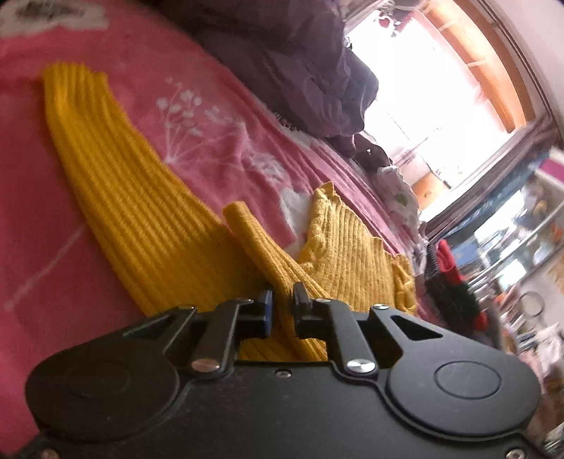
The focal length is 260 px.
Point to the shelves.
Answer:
(521, 226)

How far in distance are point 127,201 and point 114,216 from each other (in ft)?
0.050

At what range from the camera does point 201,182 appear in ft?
0.722

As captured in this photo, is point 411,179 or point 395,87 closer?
point 395,87

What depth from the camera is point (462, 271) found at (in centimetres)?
180.3

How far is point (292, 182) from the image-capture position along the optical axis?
1.167 ft

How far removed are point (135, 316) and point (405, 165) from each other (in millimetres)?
3841

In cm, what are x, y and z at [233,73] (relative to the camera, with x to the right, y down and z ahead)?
(-10.8, -32.5, 48.4)

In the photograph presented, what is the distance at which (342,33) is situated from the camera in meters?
0.538

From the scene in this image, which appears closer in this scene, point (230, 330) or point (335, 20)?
point (230, 330)

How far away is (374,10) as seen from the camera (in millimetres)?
1551

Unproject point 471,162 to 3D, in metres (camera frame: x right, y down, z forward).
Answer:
(2.606, -0.903, 2.892)

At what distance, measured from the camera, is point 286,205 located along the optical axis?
0.301 metres

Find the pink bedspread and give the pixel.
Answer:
[42,247]

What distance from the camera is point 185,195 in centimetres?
17.4

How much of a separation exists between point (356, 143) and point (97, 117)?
2.909 feet

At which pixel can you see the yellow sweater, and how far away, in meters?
[148, 226], 0.141 meters

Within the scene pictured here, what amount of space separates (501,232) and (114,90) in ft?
8.178

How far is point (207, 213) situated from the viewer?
0.178 metres

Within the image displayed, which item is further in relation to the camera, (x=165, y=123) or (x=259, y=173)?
(x=259, y=173)
